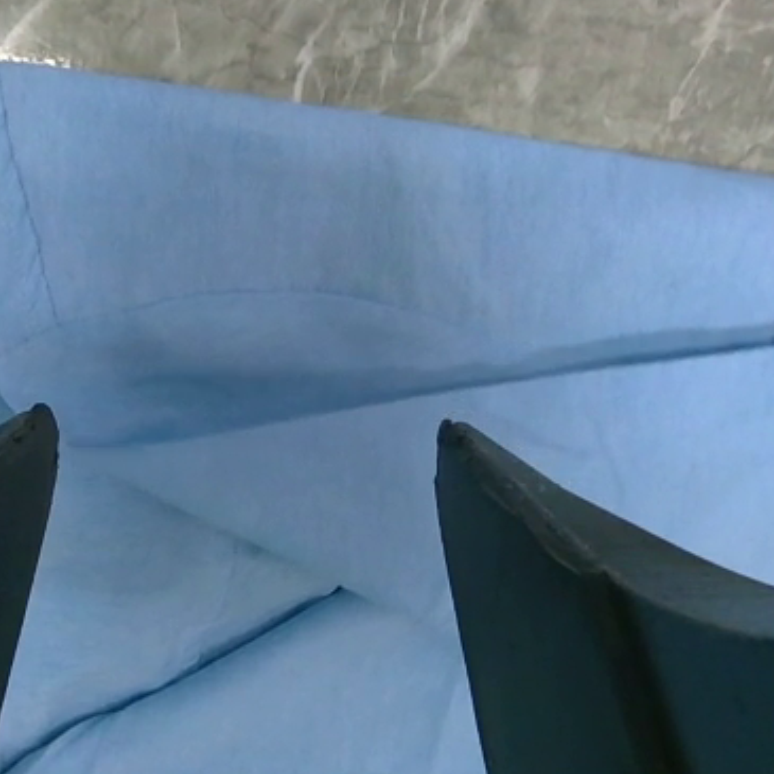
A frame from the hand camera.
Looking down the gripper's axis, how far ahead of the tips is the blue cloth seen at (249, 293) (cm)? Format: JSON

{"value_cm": 7.7}

